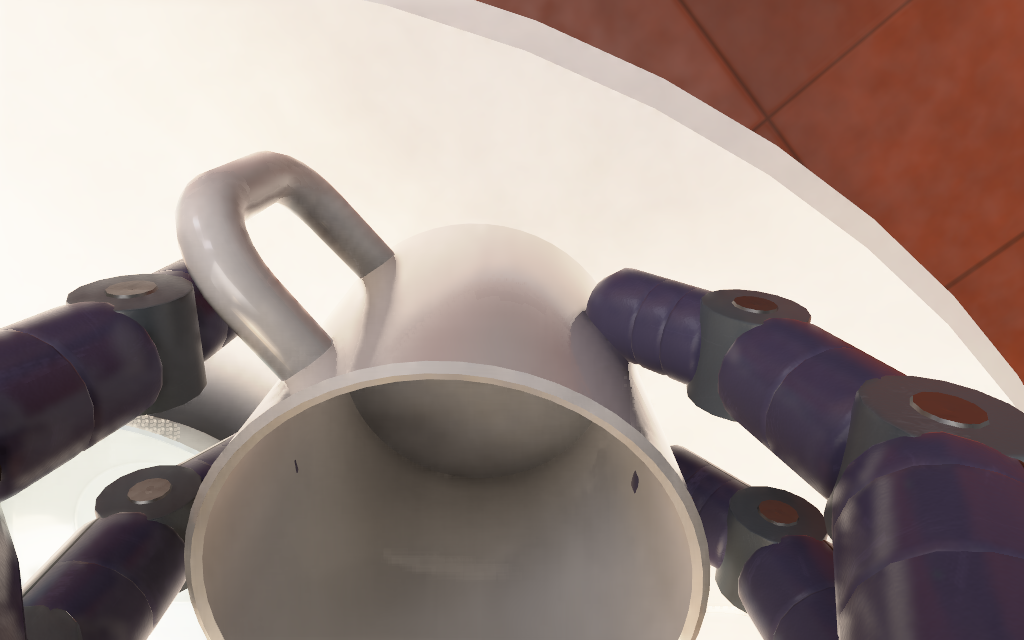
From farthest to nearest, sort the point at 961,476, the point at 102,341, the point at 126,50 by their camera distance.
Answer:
the point at 126,50, the point at 102,341, the point at 961,476

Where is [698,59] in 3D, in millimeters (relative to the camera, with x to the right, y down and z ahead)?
(291, -407, 1030)

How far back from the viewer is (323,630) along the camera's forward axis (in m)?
0.142

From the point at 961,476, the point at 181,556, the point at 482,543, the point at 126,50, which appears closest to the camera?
the point at 961,476

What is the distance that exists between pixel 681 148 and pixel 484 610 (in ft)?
0.823

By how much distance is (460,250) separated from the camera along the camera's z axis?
15.4 centimetres

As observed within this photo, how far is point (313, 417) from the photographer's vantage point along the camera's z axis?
17.0 centimetres

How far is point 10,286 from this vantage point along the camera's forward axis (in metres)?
0.367

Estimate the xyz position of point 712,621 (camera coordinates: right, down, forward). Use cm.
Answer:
(13.5, 20.2, 44.2)

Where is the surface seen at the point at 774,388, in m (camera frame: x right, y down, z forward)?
(0.041, 0.011, 0.102)

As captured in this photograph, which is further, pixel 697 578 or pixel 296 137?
pixel 296 137

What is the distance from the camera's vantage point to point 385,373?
0.097 metres

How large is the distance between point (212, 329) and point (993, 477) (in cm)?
12.0

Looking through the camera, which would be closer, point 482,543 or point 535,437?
point 482,543

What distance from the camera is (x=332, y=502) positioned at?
16.9 centimetres

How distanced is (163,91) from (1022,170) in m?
1.272

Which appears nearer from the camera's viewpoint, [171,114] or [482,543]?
[482,543]

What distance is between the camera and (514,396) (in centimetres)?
20.0

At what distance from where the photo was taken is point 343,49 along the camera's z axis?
0.319 metres

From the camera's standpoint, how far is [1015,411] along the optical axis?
3.34 inches

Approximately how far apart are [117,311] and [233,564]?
52mm

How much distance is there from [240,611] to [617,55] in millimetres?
1041
